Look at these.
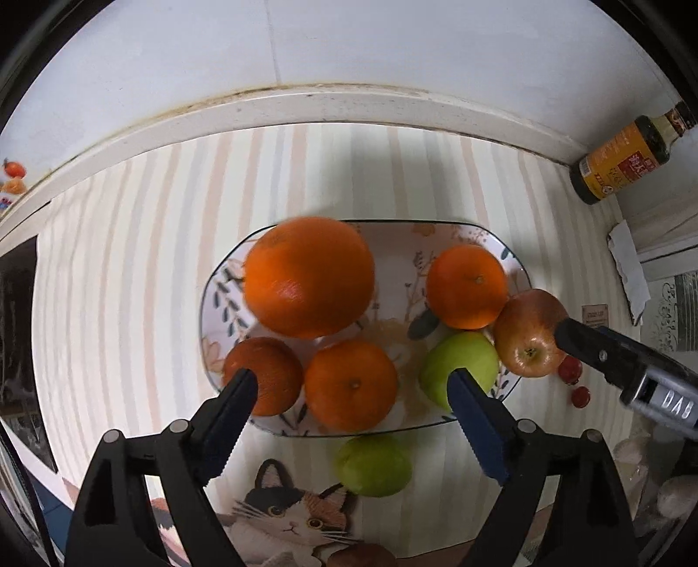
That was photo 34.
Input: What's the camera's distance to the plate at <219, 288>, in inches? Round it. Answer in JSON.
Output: {"value_in": 7}
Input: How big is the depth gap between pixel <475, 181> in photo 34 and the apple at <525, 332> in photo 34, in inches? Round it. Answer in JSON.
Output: {"value_in": 4}
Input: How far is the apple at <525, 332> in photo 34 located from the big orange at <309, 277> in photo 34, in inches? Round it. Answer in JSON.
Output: {"value_in": 5}
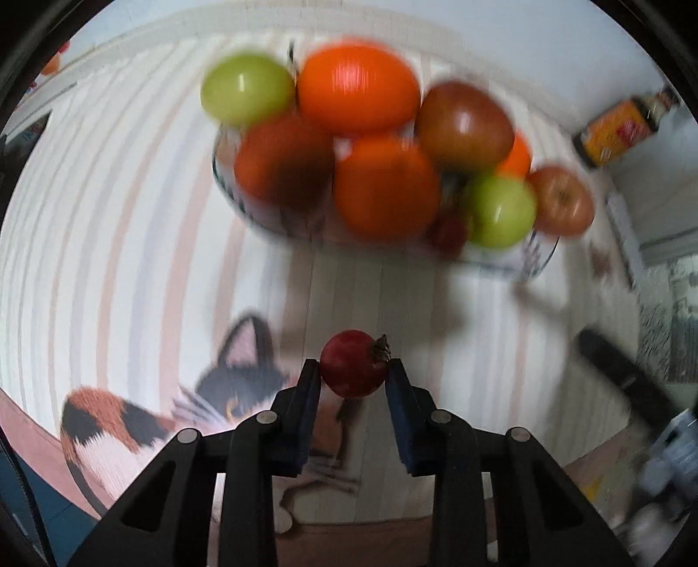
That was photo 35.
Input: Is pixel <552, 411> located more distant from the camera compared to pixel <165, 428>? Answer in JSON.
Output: {"value": true}
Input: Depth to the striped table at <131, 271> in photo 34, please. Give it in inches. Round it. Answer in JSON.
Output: {"value_in": 8}
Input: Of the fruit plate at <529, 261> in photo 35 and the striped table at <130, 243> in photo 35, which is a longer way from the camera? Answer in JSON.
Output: {"value": "fruit plate"}
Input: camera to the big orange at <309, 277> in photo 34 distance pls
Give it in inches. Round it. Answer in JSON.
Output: {"value_in": 5}
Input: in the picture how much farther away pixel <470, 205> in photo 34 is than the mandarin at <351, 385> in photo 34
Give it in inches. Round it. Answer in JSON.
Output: {"value_in": 3}
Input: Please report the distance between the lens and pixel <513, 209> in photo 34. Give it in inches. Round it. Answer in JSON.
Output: {"value_in": 9}
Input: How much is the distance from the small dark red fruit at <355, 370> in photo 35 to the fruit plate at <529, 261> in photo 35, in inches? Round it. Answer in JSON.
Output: {"value_in": 7}
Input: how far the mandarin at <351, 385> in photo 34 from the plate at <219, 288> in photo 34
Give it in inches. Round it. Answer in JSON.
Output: {"value_in": 5}
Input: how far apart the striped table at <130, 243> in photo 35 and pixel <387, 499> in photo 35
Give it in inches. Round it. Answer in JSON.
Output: {"value_in": 10}
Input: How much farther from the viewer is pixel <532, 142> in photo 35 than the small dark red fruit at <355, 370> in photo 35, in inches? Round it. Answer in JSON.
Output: {"value_in": 4}
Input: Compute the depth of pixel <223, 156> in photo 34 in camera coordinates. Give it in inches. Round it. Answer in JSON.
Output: {"value_in": 9}
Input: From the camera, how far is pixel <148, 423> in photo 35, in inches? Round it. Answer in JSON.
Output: {"value_in": 5}
